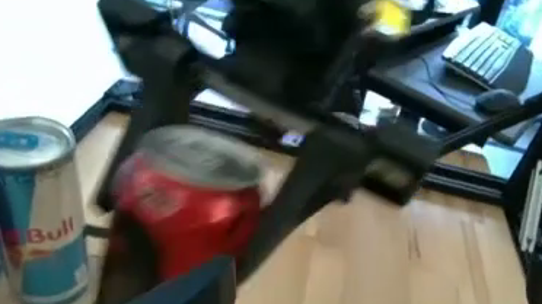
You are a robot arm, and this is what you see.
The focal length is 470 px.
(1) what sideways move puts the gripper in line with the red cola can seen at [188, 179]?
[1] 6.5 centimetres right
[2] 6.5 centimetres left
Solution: 2
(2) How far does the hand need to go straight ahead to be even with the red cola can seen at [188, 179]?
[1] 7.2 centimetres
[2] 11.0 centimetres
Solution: 1
